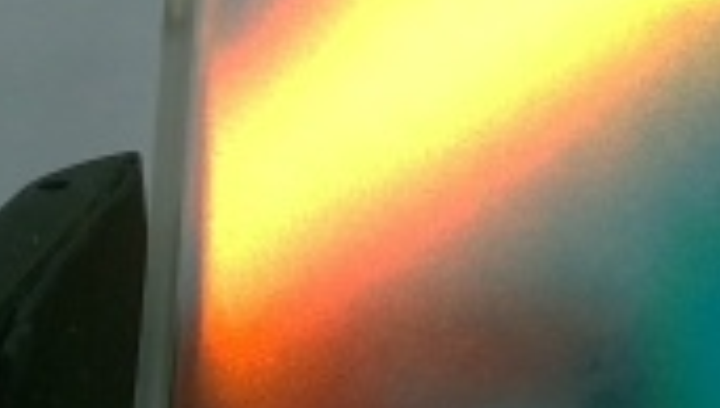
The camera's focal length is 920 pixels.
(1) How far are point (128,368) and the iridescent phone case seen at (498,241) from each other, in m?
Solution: 0.037 metres.
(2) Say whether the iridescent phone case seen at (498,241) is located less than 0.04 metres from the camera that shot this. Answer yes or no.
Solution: No.
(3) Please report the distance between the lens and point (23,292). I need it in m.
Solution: 0.072 metres.
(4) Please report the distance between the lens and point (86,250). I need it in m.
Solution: 0.079 metres.
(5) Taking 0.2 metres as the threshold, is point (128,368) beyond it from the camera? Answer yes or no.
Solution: No.
